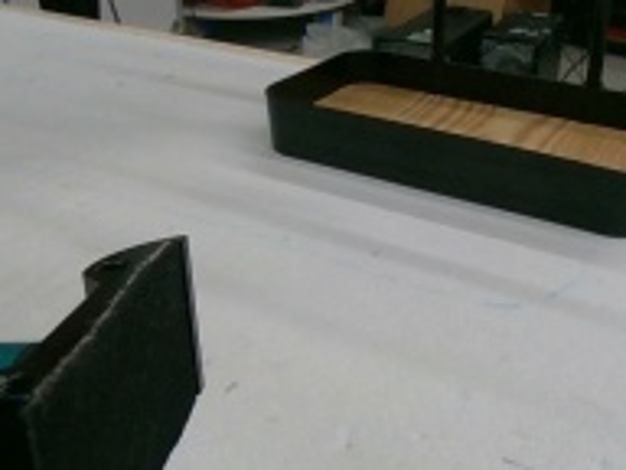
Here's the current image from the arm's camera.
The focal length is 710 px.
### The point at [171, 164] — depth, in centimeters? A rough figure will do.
36 cm.

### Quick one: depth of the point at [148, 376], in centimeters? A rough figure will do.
9 cm.

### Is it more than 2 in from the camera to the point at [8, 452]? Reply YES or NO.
YES.

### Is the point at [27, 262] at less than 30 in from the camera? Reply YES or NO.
YES.

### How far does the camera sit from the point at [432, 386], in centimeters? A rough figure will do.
21 cm.

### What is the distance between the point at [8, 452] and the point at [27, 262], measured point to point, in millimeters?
230 mm.

